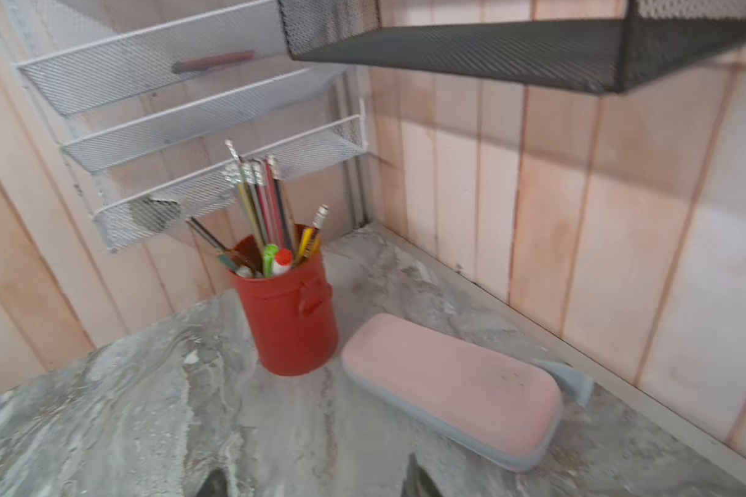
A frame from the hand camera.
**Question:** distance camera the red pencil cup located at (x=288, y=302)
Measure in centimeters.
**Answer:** 38.0 centimeters

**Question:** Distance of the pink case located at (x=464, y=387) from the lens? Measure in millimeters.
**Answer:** 323 millimeters

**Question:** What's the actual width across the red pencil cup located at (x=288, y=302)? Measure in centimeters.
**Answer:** 8.2 centimeters

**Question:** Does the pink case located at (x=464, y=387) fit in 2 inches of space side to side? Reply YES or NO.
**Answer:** NO

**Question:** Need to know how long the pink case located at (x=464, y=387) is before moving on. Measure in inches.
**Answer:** 6.8 inches

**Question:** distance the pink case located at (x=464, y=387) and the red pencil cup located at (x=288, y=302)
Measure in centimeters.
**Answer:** 16.4 centimeters

